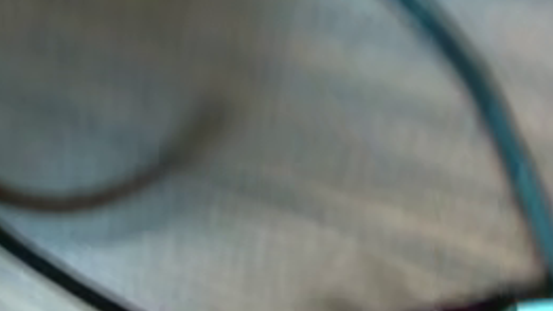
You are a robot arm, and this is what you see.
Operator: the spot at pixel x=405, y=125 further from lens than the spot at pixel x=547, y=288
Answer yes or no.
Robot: no
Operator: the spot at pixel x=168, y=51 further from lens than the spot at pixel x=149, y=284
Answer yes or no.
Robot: no
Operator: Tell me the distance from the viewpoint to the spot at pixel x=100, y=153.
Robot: 14.9 centimetres
